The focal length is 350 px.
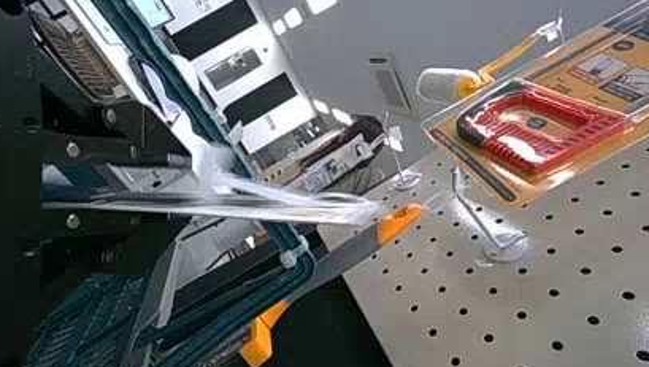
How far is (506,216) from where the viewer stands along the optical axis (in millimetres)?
325

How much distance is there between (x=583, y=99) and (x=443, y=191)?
16.7 centimetres

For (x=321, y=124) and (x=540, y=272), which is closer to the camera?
(x=540, y=272)

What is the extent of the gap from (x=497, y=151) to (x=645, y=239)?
12.0 cm

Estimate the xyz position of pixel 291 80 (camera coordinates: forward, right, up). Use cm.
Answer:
(454.2, -43.6, 135.8)

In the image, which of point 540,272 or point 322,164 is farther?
point 322,164

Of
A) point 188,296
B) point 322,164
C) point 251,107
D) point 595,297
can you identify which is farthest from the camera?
point 251,107

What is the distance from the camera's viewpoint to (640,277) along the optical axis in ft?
0.739

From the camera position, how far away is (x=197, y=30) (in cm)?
415.1

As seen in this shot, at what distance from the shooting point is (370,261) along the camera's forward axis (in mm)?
367

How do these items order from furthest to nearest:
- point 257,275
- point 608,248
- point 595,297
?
point 257,275
point 608,248
point 595,297

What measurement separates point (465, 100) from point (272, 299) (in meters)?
0.243

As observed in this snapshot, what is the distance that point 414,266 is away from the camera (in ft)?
1.087

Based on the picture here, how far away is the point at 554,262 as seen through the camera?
263 mm

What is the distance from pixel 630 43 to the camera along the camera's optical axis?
289mm

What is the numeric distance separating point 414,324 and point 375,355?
4.7 cm

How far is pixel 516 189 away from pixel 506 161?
2.6 centimetres

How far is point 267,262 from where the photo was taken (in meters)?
0.503

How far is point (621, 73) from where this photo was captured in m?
0.274

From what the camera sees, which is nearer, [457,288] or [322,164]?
[457,288]

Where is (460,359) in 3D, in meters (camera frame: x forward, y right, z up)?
(0.238, 0.096, -0.124)

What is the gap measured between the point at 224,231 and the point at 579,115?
361 millimetres

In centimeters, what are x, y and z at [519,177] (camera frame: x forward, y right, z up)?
(24.9, 14.3, 0.5)
